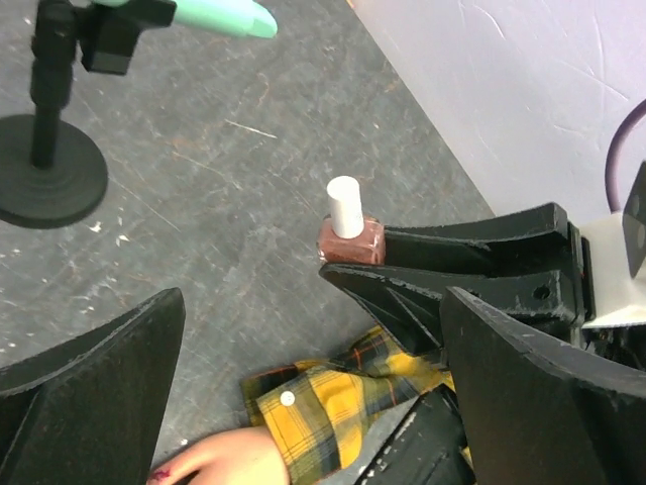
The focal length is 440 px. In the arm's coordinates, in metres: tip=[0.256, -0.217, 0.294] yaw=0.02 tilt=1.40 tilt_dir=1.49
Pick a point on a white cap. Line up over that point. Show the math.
White cap: pixel (342, 187)
Where the gripper would land: (140, 403)
Error right in the image ≈ 0.028 m
Error up in the image ≈ 0.067 m
Image right, in the arm's axes = (cos(yaw), sin(yaw)) = (cos(0.02), sin(0.02)) = (1.000, 0.020)
Image up, in the arm's axes = (-sin(yaw), cos(yaw)) = (-0.020, 1.000)
Move = error right × image right + error up × image up = 0.028 × (1.000, 0.020) + 0.067 × (-0.020, 1.000) = (0.027, 0.068) m
Target = tip + move = (0.256, -0.217) + (0.027, 0.068) = (0.283, -0.149) m
Length of the move = √(0.027² + 0.068²) = 0.073 m
Lined up before moving (within 0.02 m)? 0.073 ≥ 0.02, so no
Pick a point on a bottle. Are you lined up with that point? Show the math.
Bottle: pixel (351, 231)
Where the gripper would land: (140, 403)
Error right in the image ≈ 0.045 m
Error up in the image ≈ 0.057 m
Image right, in the arm's axes = (cos(yaw), sin(yaw)) = (cos(0.02), sin(0.02)) = (1.000, 0.020)
Image up, in the arm's axes = (-sin(yaw), cos(yaw)) = (-0.020, 1.000)
Move = error right × image right + error up × image up = 0.045 × (1.000, 0.020) + 0.057 × (-0.020, 1.000) = (0.044, 0.058) m
Target = tip + move = (0.256, -0.217) + (0.044, 0.058) = (0.300, -0.159) m
Length of the move = √(0.044² + 0.058²) = 0.073 m
Lined up (within 0.02 m)? 0.073 ≥ 0.02, so no
